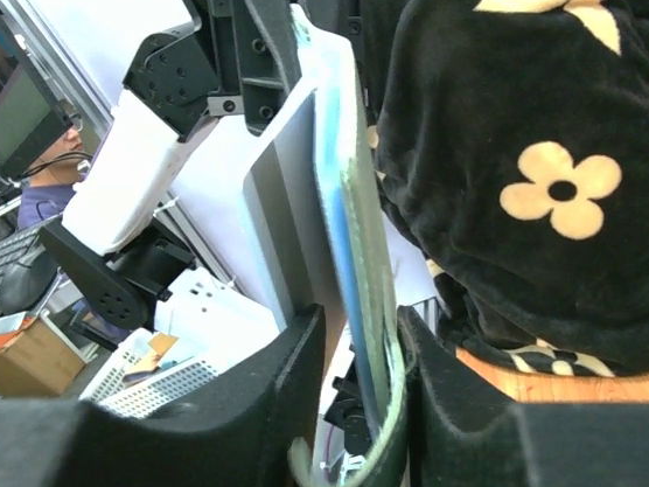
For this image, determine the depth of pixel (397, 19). 17.6 inches
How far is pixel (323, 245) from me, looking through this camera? 5.8 inches
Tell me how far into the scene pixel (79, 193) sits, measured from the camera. 18.3 inches
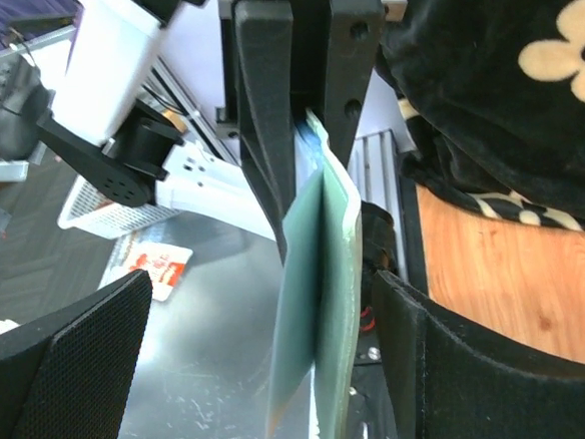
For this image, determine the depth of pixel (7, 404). 2.7 inches
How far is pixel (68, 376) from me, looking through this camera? 3.5 inches
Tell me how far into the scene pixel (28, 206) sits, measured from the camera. 128.2 inches
